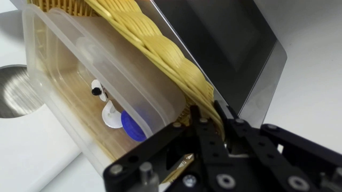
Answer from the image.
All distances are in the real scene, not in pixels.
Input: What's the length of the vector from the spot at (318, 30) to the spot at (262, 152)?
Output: Approximately 0.373 m
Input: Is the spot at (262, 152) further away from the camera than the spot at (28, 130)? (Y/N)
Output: N
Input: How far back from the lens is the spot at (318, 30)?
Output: Approximately 0.339 m
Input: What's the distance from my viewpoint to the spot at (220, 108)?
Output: Approximately 0.150 m
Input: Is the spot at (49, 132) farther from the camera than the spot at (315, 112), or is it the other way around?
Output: The spot at (315, 112)
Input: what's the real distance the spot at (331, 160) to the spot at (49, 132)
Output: Approximately 0.321 m
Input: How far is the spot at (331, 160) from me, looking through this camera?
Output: Approximately 0.093 m
